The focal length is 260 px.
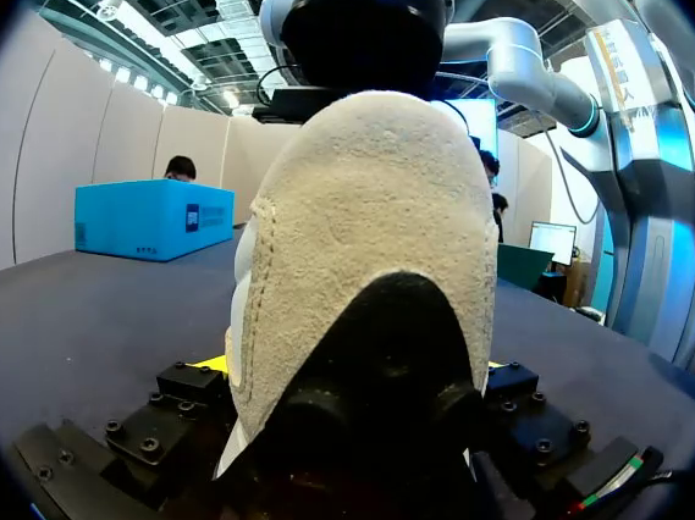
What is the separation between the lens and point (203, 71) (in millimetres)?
3581

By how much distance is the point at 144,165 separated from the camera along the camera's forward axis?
5.630 feet

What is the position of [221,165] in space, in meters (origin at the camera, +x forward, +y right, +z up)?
(2.429, -1.366, 1.017)

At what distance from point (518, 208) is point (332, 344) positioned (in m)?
2.716

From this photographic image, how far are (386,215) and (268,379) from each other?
0.149ft

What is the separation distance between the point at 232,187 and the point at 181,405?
9.206 ft

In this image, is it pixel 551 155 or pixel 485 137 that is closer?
pixel 485 137

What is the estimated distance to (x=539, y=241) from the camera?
2.090 m

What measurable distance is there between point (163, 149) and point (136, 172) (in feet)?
1.261

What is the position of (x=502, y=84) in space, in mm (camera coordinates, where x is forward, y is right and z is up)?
(332, 289, 324)

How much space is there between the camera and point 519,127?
3377 millimetres

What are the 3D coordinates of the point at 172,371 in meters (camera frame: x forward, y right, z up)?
(0.064, -0.056, -0.037)

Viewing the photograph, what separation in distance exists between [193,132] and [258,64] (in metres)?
2.607

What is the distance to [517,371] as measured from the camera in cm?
7.0

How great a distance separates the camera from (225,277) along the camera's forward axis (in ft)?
1.095

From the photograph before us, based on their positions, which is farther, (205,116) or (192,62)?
(192,62)

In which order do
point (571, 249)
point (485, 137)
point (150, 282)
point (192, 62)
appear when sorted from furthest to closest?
1. point (192, 62)
2. point (571, 249)
3. point (485, 137)
4. point (150, 282)

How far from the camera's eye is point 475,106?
4.791ft

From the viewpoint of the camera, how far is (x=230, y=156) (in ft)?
7.969

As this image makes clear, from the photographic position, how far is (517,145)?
6.599 ft

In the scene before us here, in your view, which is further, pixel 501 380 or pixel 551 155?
pixel 551 155

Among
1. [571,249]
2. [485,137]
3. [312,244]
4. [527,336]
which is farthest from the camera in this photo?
[571,249]

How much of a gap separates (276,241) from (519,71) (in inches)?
21.04
